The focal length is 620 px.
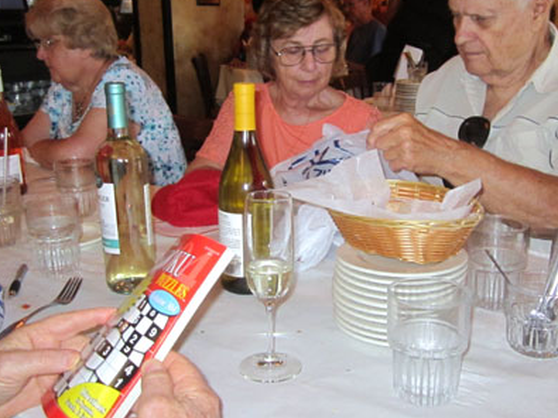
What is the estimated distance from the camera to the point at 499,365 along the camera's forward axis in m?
0.99

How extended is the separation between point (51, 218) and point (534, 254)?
1.15 meters

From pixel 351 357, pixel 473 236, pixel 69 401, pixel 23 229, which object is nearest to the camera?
pixel 69 401

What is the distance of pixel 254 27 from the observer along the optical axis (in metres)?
2.33

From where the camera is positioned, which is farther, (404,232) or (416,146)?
(416,146)

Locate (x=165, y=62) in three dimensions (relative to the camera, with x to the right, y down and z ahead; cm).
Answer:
(-125, -162, 693)

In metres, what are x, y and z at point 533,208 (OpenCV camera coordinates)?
(0.60, 0.00, 1.44)

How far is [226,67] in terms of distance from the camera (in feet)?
21.0

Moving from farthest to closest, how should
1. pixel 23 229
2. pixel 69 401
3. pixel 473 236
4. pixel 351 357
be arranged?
1. pixel 23 229
2. pixel 473 236
3. pixel 351 357
4. pixel 69 401

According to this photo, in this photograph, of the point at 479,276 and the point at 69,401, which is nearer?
the point at 69,401

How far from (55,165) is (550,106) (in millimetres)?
1441

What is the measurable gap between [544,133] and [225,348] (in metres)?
1.13

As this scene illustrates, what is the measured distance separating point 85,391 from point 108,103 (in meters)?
0.63

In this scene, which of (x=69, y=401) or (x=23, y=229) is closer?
(x=69, y=401)

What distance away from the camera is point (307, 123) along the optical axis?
7.67ft

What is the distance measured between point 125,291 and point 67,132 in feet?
5.58

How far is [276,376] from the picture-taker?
0.99 meters

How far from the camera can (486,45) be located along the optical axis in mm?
1745

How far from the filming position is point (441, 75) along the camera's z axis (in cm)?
214

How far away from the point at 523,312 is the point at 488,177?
18.4 inches

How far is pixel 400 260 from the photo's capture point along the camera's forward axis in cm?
110

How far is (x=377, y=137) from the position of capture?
4.65 feet

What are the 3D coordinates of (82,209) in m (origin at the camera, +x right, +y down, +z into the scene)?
(-0.57, 0.00, 1.83)
